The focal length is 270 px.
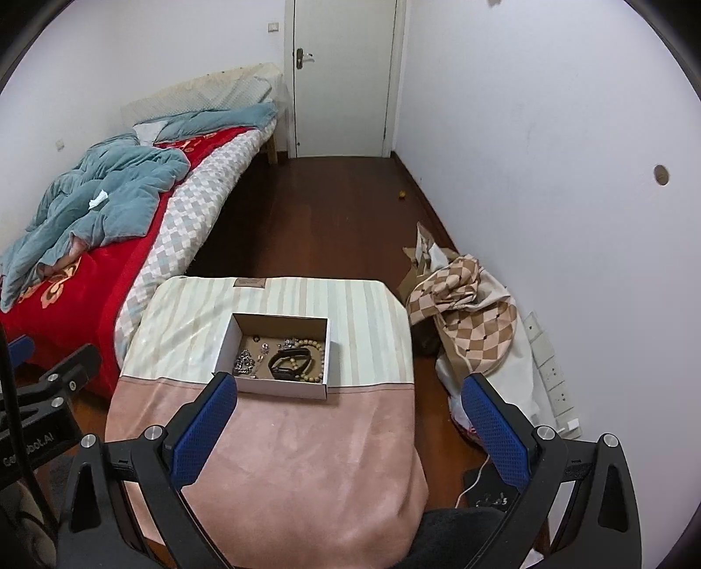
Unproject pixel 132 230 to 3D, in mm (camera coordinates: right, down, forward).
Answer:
(-653, -202, 599)

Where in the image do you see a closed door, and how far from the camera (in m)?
[341, 79], 1.660 m

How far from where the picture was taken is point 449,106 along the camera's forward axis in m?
1.09

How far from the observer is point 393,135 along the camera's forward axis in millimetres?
2116

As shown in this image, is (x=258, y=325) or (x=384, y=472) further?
(x=258, y=325)

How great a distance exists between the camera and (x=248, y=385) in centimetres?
39.4

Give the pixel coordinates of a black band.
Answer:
(289, 361)

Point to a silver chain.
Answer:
(244, 362)

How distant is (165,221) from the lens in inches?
27.29

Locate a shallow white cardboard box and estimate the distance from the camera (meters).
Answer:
[228,342], 0.426 meters

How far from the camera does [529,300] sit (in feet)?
2.52

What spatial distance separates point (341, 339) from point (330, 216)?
120.2 cm

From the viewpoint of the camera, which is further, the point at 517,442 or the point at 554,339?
the point at 554,339

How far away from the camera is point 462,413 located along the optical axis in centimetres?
72.9

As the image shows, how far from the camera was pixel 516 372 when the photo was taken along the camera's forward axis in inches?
28.13

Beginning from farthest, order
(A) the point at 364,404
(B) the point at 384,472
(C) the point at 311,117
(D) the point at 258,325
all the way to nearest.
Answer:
(C) the point at 311,117, (D) the point at 258,325, (A) the point at 364,404, (B) the point at 384,472

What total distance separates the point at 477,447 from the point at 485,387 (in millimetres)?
889

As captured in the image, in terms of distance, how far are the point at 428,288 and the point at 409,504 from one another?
0.64m

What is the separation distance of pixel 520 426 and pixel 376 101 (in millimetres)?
2451

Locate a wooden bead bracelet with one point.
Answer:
(320, 355)

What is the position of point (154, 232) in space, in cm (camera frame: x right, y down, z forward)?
(-59.1, -19.7, 64.7)

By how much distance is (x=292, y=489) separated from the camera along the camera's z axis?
0.32 metres
